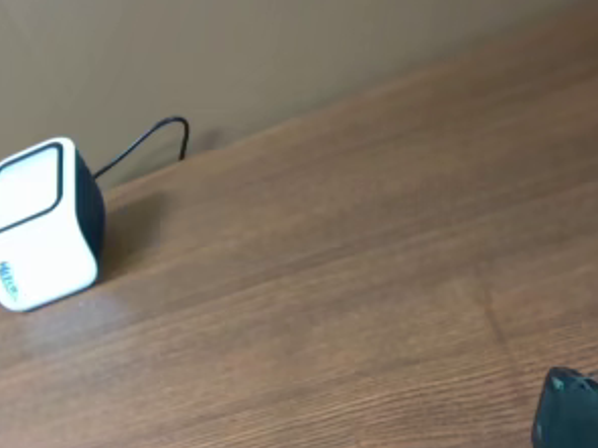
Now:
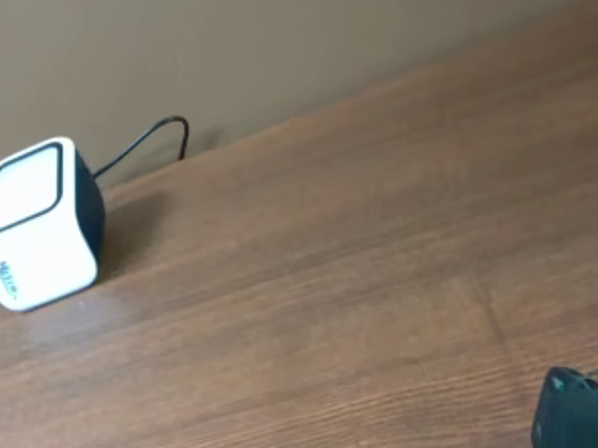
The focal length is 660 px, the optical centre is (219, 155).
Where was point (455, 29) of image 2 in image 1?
[455, 30]
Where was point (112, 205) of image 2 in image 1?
[112, 206]
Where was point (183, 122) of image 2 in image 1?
[183, 122]
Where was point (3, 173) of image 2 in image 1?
[2, 173]
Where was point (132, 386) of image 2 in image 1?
[133, 386]
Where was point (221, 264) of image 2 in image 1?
[222, 265]
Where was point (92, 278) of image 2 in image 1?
[92, 279]
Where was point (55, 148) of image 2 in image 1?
[56, 149]
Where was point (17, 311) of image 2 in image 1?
[17, 311]
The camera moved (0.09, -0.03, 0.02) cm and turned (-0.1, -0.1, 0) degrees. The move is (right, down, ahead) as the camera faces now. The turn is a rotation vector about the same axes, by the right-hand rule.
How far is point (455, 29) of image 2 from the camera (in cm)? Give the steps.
In image 1: (455, 30)
Lens distortion: small
Corrected for the turn = (455, 30) rotated by (0.1, 0.1, 0) degrees = (456, 29)
Disparity in x = 456 - 455 = 1 px, too small to triangulate
Depth ≈ 61.5 cm
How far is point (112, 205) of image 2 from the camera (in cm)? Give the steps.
In image 1: (112, 206)
Lens distortion: small
Corrected for the turn = (112, 206) rotated by (0.1, 0.1, 0) degrees = (113, 205)
Disparity in x = 113 - 112 = 1 px, too small to triangulate
Depth ≈ 62.9 cm
